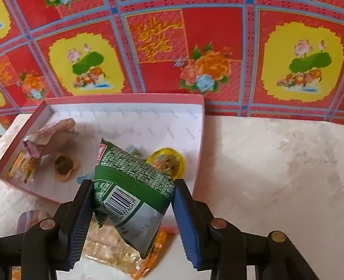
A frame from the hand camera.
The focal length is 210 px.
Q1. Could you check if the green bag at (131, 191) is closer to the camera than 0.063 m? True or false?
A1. False.

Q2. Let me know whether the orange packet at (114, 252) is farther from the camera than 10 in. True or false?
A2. False.

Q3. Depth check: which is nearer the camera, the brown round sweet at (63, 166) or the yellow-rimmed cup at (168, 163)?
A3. yellow-rimmed cup

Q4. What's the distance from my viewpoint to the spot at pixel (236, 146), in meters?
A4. 0.248

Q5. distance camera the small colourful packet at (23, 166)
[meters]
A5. 0.234

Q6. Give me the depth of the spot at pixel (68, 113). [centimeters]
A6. 32.8

